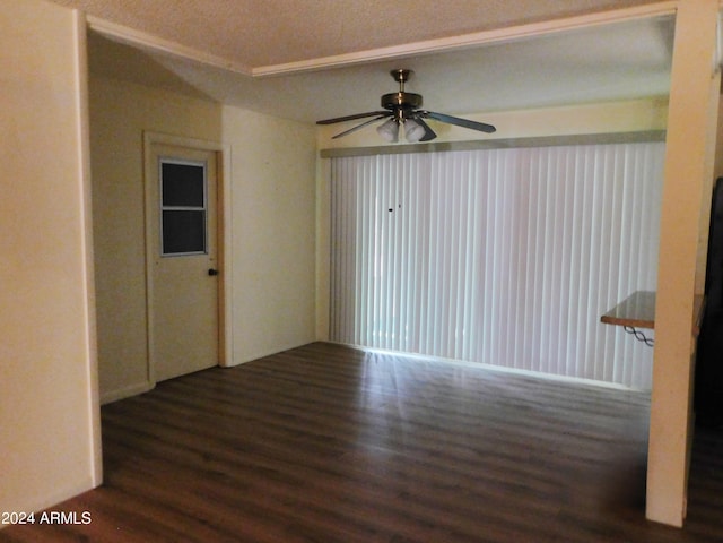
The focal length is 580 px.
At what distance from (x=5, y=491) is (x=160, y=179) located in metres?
2.77

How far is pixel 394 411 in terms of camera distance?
4.27 m

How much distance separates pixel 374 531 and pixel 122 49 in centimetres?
301

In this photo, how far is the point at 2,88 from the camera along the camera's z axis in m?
2.60

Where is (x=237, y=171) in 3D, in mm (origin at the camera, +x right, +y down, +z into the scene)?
(-1149, -928, 5363)

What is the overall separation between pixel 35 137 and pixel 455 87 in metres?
2.86

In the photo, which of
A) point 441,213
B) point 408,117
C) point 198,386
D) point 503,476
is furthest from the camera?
point 441,213

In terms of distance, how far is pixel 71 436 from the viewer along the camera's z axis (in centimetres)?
295

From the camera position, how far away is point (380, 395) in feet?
15.3

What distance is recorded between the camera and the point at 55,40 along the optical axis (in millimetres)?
2783

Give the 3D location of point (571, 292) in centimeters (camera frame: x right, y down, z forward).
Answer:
(184, 18, 508)

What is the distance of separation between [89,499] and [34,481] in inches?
11.1

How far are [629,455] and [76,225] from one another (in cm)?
342

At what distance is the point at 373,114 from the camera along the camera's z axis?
12.8 feet

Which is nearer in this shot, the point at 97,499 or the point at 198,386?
the point at 97,499

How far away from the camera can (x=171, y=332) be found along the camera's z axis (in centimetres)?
496

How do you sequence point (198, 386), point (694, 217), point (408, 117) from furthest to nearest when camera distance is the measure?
point (198, 386) → point (408, 117) → point (694, 217)

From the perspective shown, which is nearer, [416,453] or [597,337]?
[416,453]

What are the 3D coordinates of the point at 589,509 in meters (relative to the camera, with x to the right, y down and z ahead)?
(1.13, 1.18, 2.86)

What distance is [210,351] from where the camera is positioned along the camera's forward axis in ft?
17.6

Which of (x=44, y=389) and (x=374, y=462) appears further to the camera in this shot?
(x=374, y=462)

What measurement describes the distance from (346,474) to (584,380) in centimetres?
272

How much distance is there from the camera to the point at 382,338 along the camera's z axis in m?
6.12
